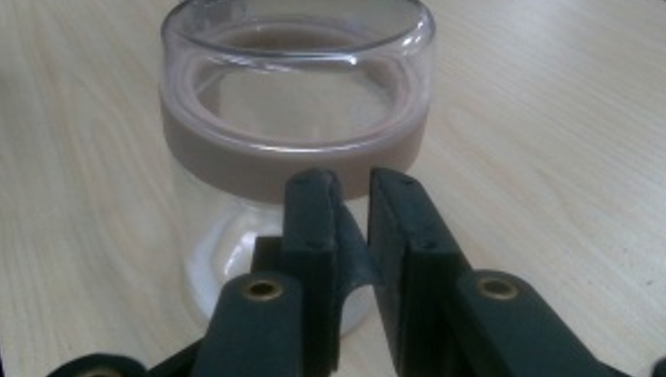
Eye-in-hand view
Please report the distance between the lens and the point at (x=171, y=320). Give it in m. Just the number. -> 0.186
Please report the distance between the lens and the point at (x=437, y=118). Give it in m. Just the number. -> 0.303
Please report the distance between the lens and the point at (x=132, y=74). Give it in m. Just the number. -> 0.301
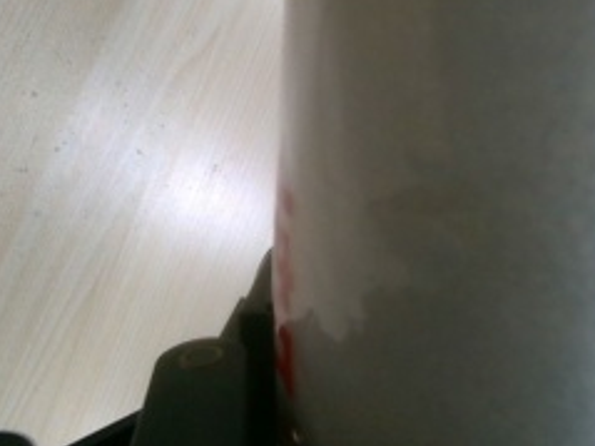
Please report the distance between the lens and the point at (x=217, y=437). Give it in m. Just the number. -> 0.062
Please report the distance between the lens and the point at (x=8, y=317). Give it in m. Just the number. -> 0.220
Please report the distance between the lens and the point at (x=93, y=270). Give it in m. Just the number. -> 0.260
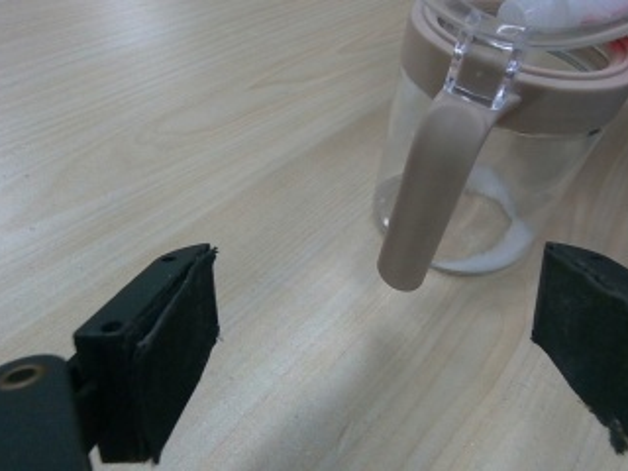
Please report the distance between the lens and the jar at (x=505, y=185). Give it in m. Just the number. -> 0.146
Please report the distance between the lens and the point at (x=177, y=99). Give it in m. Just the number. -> 0.261
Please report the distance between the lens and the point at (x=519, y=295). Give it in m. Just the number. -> 0.178
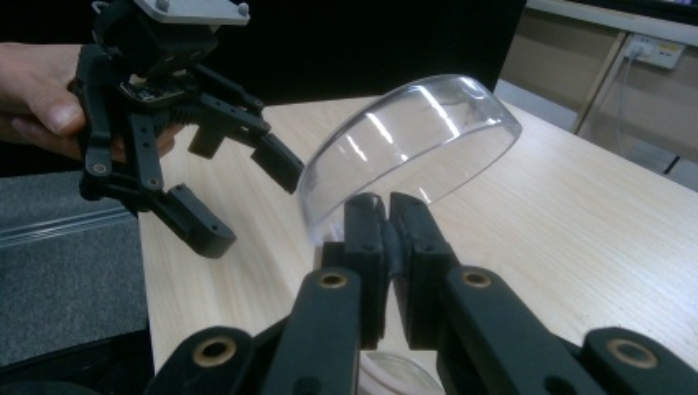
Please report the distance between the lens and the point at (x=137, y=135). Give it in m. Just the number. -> 0.182
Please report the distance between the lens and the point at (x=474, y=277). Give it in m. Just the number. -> 0.072
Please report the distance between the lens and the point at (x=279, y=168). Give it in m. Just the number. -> 0.249
